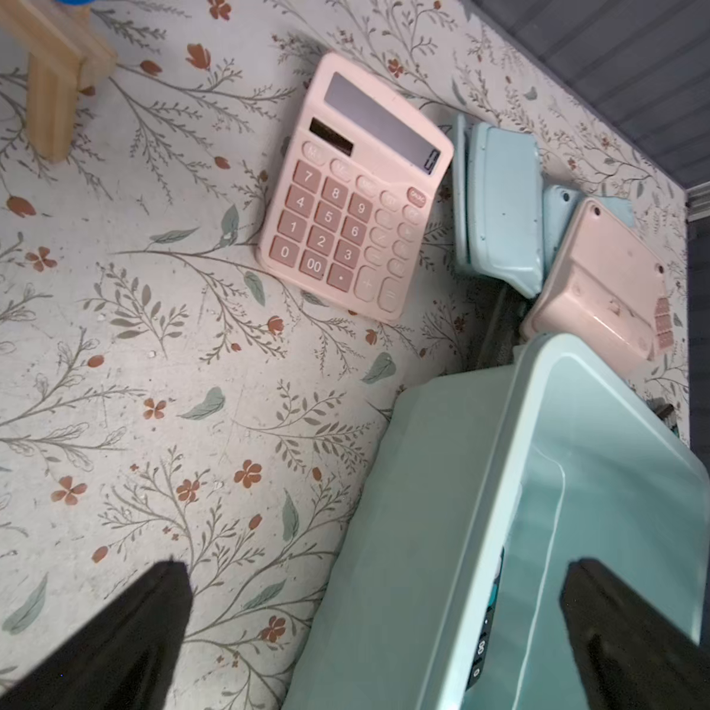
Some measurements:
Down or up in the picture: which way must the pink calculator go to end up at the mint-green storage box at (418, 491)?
down
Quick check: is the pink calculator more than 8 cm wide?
yes
